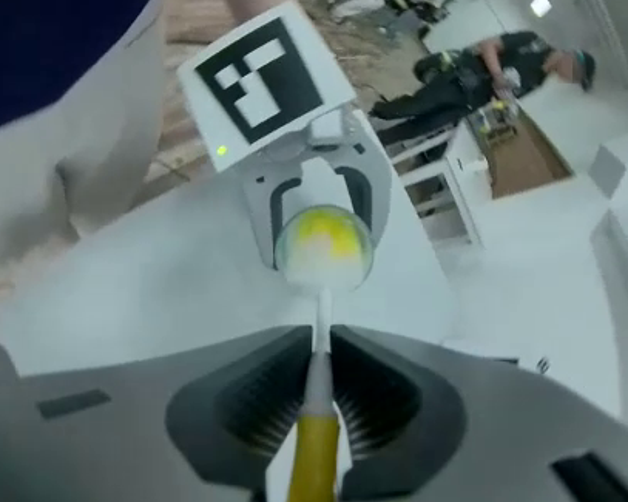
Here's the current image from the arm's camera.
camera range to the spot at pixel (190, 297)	9.7 inches
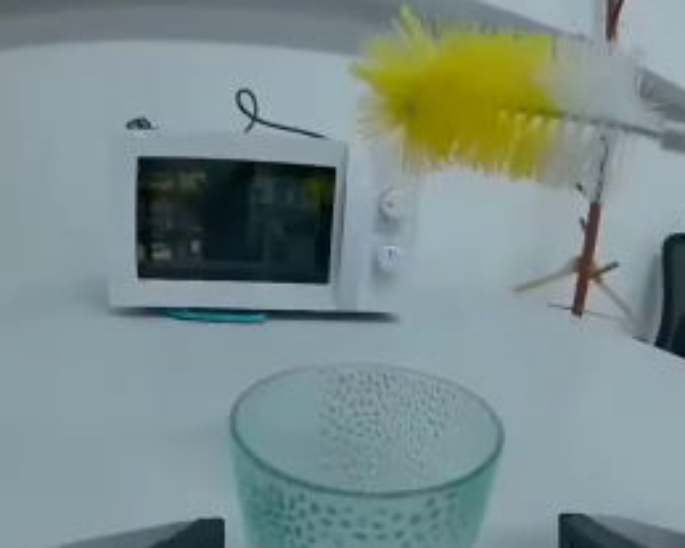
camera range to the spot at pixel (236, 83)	37.6 inches
